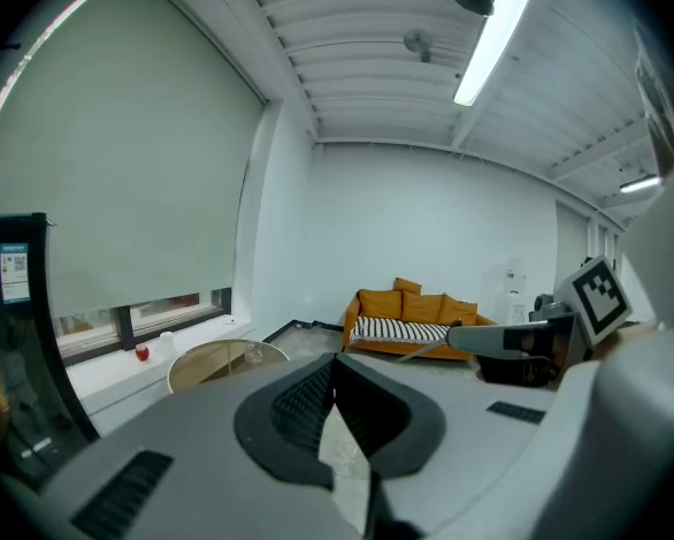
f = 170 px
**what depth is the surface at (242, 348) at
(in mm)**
966 millimeters

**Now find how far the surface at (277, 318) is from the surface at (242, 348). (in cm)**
96.3 centimeters

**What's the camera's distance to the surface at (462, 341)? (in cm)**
16.0 centimeters

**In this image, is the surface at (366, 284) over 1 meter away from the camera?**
yes

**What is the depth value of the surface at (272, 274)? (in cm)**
170.8 centimeters

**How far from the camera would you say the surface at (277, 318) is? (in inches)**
75.7 inches

